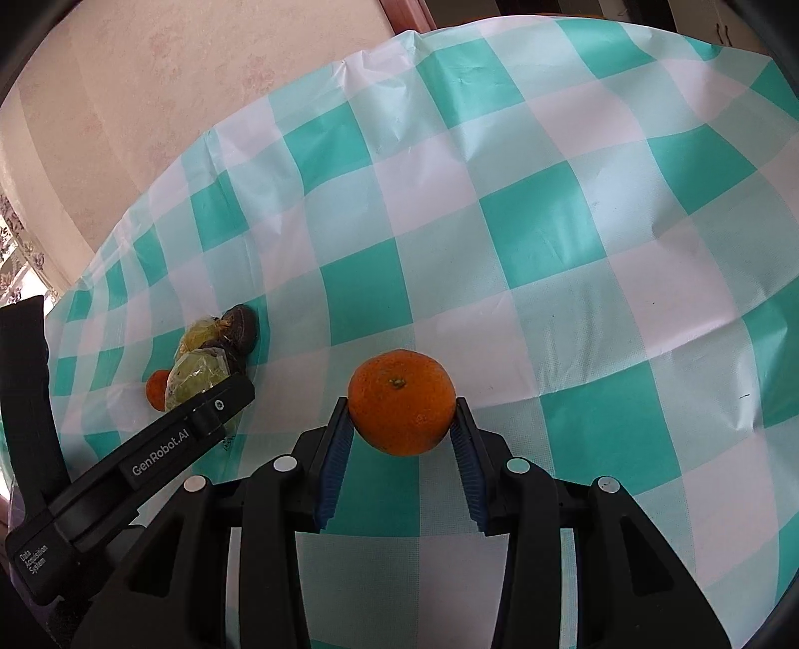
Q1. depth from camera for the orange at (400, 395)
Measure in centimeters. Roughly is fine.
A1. Relative to the camera, the orange at (400, 395) sits at a depth of 10 centimeters.

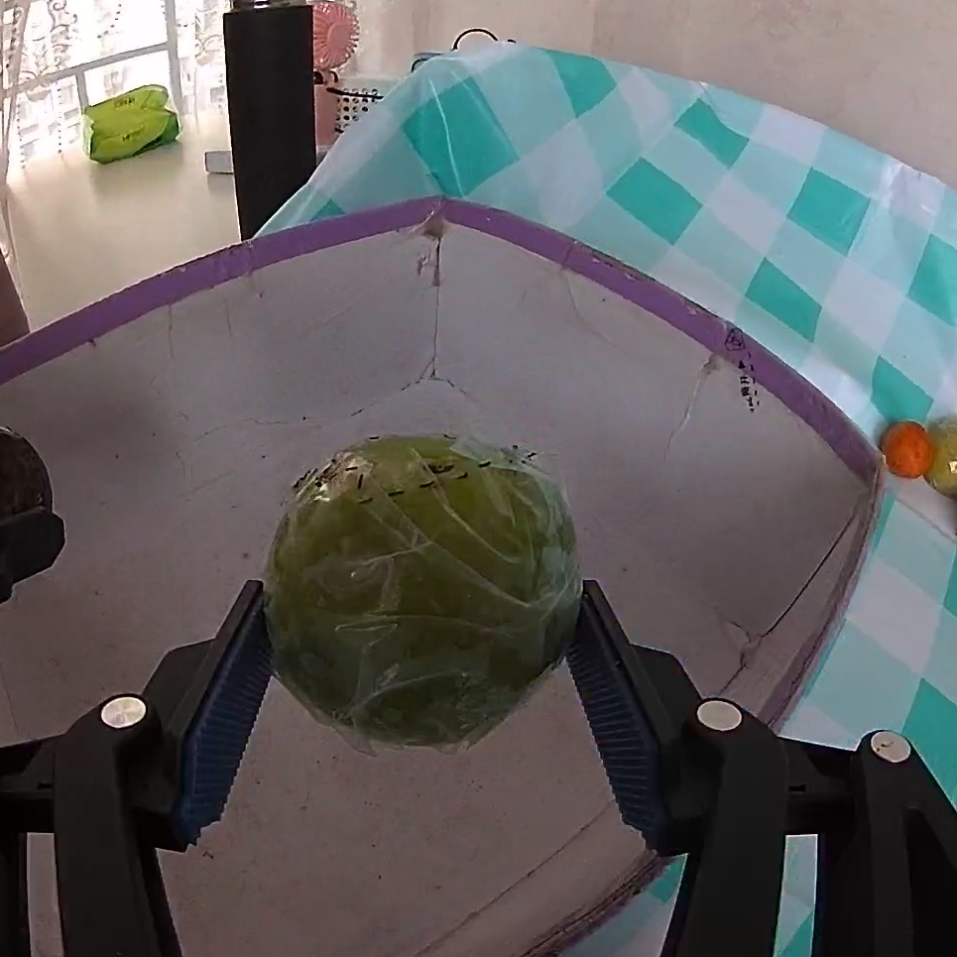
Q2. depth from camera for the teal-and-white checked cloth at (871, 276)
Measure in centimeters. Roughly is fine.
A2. Relative to the camera, the teal-and-white checked cloth at (871, 276) sits at a depth of 36 centimeters.

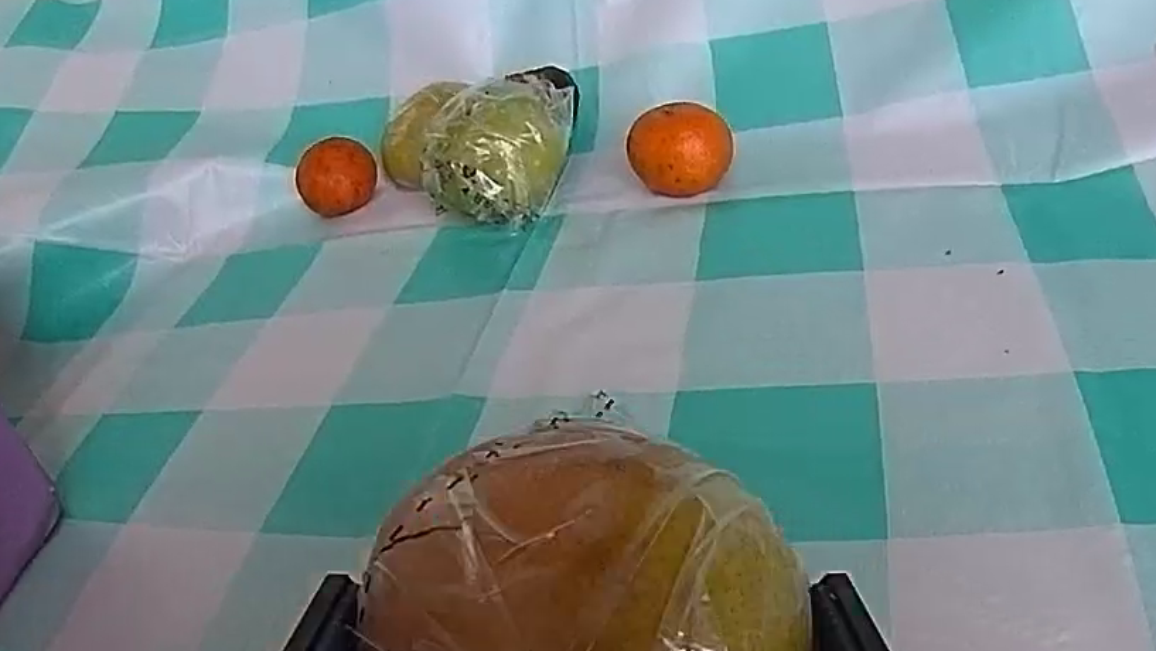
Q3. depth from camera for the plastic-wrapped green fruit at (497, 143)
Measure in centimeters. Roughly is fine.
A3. Relative to the camera, the plastic-wrapped green fruit at (497, 143) sits at a depth of 33 centimeters.

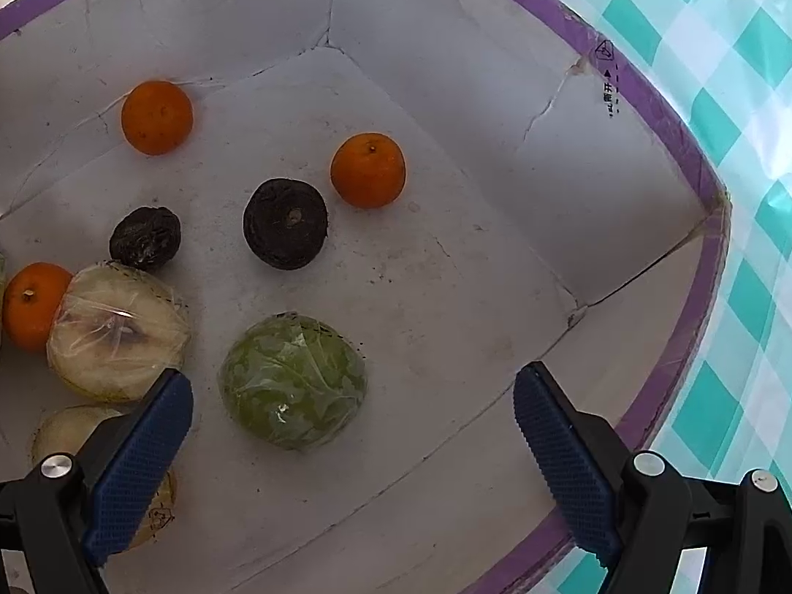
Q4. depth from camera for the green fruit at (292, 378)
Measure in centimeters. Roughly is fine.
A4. Relative to the camera, the green fruit at (292, 378) sits at a depth of 16 centimeters.

